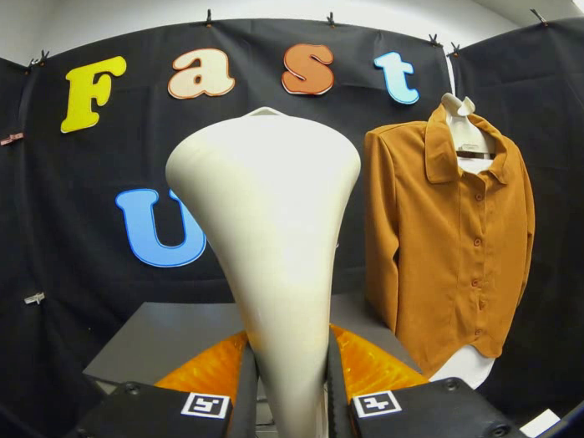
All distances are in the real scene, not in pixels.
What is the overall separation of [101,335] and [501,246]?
4.611 ft

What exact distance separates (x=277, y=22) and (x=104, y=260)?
1236 millimetres

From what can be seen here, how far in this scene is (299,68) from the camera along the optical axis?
87.9cm

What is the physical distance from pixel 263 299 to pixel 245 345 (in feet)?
0.120

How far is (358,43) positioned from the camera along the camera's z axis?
2.999 feet

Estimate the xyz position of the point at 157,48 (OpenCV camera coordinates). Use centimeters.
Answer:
(-49.9, -71.9, 72.4)

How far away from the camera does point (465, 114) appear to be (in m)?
0.456

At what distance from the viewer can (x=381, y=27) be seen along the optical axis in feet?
3.096

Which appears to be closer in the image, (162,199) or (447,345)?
(447,345)

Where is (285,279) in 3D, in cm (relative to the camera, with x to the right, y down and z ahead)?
(-0.3, 2.7, 10.3)

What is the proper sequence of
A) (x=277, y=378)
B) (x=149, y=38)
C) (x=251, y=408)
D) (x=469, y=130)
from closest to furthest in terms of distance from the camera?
1. (x=251, y=408)
2. (x=277, y=378)
3. (x=469, y=130)
4. (x=149, y=38)

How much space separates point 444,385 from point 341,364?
0.046 m

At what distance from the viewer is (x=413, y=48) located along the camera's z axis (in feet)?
3.235

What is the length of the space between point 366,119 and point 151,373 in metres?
1.105

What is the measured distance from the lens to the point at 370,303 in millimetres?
512

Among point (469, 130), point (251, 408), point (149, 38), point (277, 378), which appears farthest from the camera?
point (149, 38)

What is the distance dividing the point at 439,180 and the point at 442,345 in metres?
0.400

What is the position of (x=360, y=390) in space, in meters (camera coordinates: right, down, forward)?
(0.024, 0.071, 0.077)

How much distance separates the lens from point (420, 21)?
983 mm

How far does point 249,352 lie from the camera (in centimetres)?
11.0

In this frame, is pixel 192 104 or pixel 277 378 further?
pixel 192 104

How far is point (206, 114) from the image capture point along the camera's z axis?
0.830 m

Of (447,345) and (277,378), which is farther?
(447,345)
